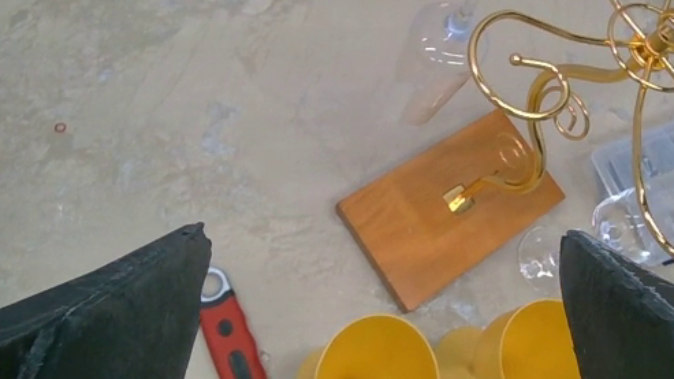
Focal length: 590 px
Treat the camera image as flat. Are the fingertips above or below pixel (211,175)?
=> below
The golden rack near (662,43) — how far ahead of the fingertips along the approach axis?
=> 0.17 m
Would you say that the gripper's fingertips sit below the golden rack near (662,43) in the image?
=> yes
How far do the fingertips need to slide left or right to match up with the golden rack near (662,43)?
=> right: 0.14 m
